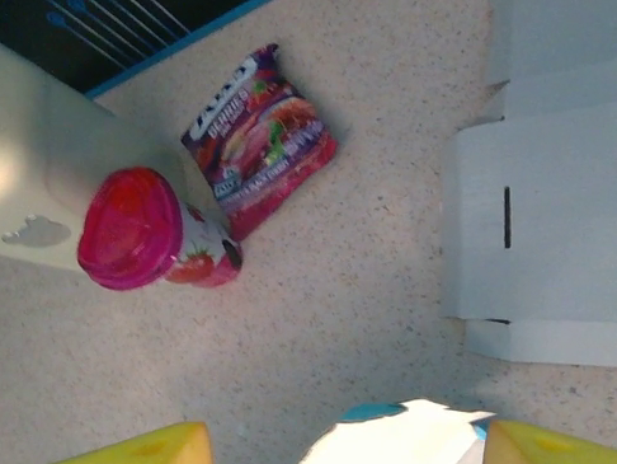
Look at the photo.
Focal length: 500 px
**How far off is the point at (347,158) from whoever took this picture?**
16.6 in.

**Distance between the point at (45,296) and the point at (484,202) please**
20.6 in.

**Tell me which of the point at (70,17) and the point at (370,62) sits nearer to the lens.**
The point at (370,62).

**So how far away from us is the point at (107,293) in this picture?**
21.3 in.

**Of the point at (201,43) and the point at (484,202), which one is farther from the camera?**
The point at (201,43).

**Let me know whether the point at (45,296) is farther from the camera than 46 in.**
Nope.

